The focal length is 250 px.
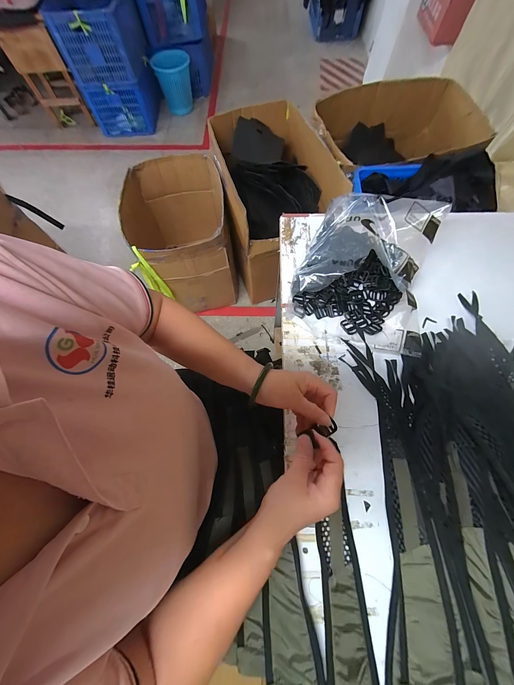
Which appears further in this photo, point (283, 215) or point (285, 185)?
point (285, 185)

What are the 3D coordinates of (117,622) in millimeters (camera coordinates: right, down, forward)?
(-106, 214, 192)

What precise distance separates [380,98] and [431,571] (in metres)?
1.671

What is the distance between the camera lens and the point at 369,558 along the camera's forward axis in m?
0.387

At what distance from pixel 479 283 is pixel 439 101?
1234 mm

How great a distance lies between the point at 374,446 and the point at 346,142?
158.8 centimetres

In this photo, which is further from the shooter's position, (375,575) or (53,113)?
(53,113)

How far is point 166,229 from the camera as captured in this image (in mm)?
1364

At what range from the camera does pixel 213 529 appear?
0.437 m

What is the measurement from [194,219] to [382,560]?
146.7 centimetres

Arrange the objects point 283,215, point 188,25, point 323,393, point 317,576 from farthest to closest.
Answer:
point 188,25 > point 283,215 > point 317,576 > point 323,393

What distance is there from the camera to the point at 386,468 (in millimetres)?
426

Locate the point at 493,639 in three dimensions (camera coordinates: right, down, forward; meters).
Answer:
(0.312, 0.393, 0.332)

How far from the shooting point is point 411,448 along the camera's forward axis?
428mm

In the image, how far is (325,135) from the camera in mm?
1011

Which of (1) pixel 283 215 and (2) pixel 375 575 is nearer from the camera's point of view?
(2) pixel 375 575

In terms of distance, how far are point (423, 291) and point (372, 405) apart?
0.284 meters

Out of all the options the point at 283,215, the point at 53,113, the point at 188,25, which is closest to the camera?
the point at 283,215

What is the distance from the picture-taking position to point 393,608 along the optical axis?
1.185 feet

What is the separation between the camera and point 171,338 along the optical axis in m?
0.374

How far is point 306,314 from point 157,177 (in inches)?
42.65

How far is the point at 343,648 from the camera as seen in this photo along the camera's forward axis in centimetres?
34.0

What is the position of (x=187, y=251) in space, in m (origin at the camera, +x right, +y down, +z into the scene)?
(-0.262, -0.340, 0.942)
